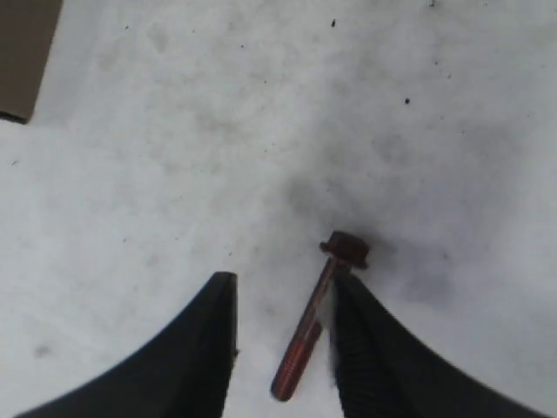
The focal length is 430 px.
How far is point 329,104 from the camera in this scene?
0.18 m

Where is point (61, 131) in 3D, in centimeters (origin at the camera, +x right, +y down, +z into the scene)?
(-11.5, -3.1, 22.9)

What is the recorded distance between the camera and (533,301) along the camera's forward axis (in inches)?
6.09

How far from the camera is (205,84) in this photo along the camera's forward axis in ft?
0.67

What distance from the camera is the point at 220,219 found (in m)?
0.20

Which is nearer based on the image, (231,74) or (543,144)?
(543,144)

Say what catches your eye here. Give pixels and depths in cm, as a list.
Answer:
- bolt (306, 334): 17.3 cm
- white counter (262, 131): 19.4 cm

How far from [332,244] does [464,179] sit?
0.06 meters

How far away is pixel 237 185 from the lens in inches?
7.67

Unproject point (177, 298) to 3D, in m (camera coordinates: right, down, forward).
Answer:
(-0.047, 0.050, 0.199)

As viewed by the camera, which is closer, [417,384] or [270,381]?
[417,384]

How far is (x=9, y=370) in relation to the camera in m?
0.23

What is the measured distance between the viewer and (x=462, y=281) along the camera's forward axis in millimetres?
162

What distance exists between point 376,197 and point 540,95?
0.07m

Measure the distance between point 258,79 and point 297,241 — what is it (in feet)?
0.25

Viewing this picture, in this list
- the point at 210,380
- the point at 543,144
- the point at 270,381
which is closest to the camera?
the point at 210,380

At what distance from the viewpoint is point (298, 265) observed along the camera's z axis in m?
0.18

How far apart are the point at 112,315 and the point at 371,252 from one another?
0.13 m
